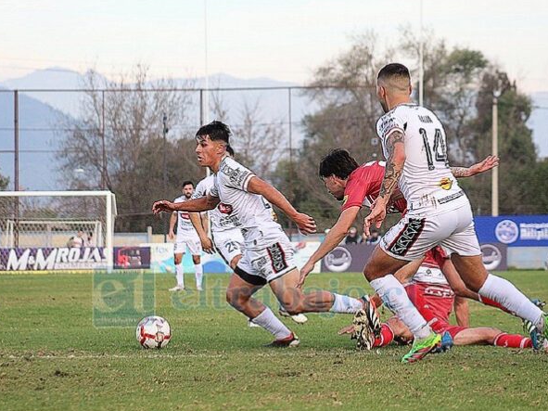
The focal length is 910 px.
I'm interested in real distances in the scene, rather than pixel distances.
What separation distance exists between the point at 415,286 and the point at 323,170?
1.59 metres

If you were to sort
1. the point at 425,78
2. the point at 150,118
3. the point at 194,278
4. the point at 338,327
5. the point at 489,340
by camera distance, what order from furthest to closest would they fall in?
the point at 425,78 → the point at 150,118 → the point at 194,278 → the point at 338,327 → the point at 489,340

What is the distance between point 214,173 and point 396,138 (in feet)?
9.07

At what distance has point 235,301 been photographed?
935 cm

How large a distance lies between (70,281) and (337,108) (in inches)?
1266

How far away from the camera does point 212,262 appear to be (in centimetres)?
3370

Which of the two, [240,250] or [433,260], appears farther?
[240,250]

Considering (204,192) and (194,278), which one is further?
(194,278)

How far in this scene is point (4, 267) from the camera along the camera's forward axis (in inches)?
1313

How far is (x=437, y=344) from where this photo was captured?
7.51m

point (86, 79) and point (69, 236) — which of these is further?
point (86, 79)

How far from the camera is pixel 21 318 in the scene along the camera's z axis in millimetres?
13462

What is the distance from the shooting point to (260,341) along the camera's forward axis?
1000 centimetres

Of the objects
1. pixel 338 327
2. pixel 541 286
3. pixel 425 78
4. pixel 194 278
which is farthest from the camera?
pixel 425 78

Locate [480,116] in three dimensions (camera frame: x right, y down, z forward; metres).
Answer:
(15.30, -6.59, 67.63)

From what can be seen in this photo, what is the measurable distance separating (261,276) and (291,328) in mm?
2731

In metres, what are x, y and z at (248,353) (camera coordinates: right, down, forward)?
(-0.24, 1.39, 8.57)

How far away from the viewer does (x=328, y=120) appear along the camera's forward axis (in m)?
54.6

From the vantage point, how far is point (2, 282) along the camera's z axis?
2538 centimetres

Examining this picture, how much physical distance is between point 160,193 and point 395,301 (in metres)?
40.6

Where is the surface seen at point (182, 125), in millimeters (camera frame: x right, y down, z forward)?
(-4902, -4258, 48687)

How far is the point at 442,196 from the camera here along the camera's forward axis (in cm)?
722

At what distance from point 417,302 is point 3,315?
7.36 meters
